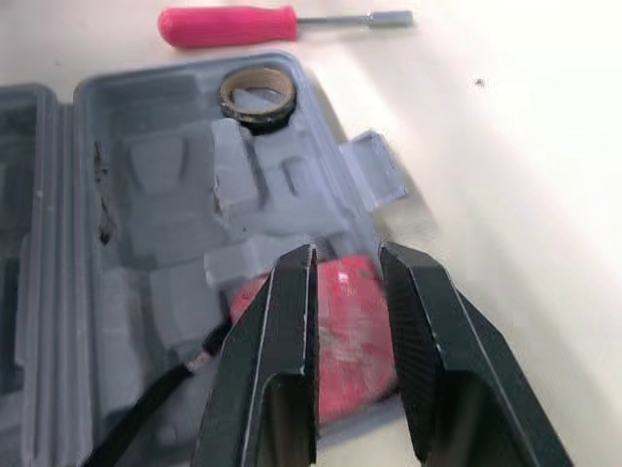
Judging by the image, how wide do you think the tape roll at [266, 121] is?

approx. 1.6 in

I'm wondering how far the tape roll at [266, 121] is from the tool case at [146, 206].

approx. 2.9 in

